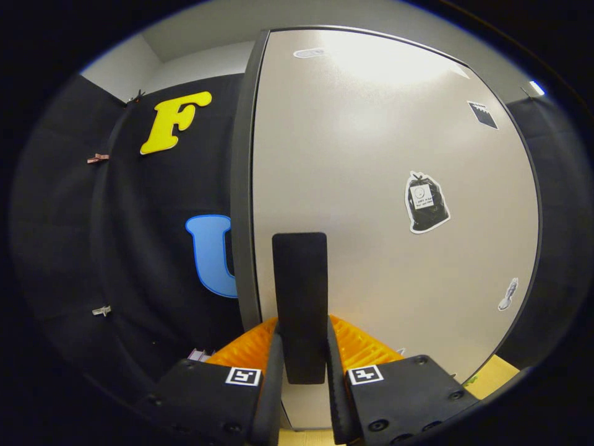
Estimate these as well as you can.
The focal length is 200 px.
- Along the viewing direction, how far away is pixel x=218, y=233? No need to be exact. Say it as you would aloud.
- fifty-nine centimetres
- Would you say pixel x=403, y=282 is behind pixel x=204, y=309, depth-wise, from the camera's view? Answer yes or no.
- no
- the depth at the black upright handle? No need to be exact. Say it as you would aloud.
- ten centimetres
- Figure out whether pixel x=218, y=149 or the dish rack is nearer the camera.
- no dish rack visible
